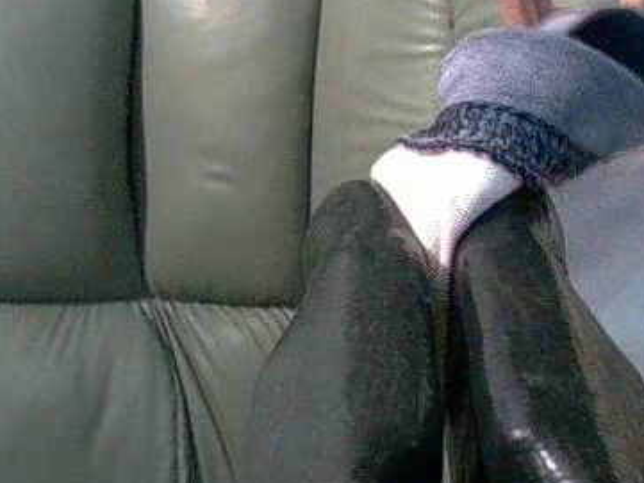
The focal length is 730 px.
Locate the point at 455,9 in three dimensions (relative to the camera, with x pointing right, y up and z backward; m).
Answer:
(0.127, 0.220, -0.654)

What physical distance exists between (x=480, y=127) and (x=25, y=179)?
37.06 inches

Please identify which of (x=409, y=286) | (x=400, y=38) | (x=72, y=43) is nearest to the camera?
(x=409, y=286)

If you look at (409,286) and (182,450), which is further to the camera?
(182,450)

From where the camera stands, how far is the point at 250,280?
98.6cm

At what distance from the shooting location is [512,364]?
0.202 feet

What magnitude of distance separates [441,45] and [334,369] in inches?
26.20

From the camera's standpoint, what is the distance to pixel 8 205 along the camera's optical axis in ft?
3.070

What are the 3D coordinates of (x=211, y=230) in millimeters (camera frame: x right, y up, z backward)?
(-146, 16, -965)

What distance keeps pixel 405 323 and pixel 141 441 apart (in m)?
0.980

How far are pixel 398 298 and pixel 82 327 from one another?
0.988 m

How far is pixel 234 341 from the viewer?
99.8cm

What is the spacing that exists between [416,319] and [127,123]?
961 mm

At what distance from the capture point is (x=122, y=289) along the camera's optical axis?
1.016 metres

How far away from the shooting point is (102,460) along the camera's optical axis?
0.976 meters

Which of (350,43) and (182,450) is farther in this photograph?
(182,450)

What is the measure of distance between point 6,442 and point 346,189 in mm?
990

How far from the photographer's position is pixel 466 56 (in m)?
0.085

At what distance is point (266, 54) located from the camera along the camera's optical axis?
0.904 meters

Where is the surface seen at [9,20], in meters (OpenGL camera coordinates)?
(-0.388, 0.276, -0.893)

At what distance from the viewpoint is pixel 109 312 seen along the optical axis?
101.0cm

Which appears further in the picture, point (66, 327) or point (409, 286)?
point (66, 327)

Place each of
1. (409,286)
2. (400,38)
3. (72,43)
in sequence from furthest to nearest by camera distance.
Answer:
1. (72,43)
2. (400,38)
3. (409,286)
